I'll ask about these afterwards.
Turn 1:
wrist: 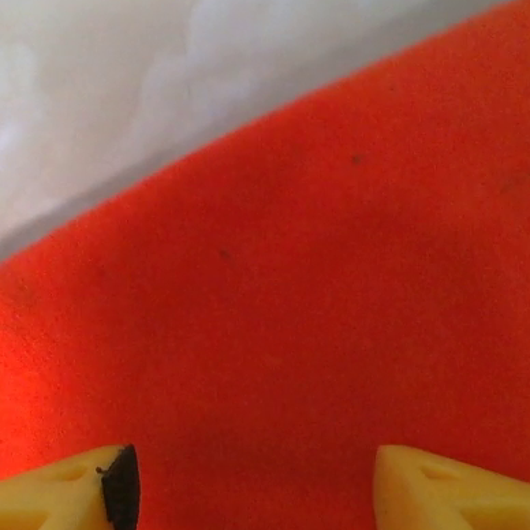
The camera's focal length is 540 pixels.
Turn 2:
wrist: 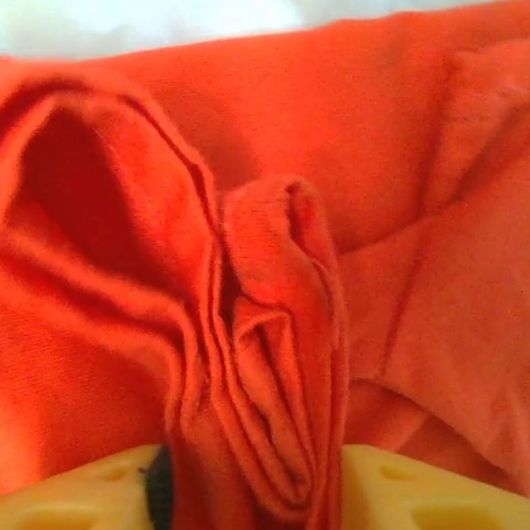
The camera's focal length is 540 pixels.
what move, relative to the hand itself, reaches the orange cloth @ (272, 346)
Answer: right 0.4 centimeters / up 1.3 centimeters / forward 2.0 centimeters
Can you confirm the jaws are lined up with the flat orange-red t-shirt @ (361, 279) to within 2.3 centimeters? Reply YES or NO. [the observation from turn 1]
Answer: NO
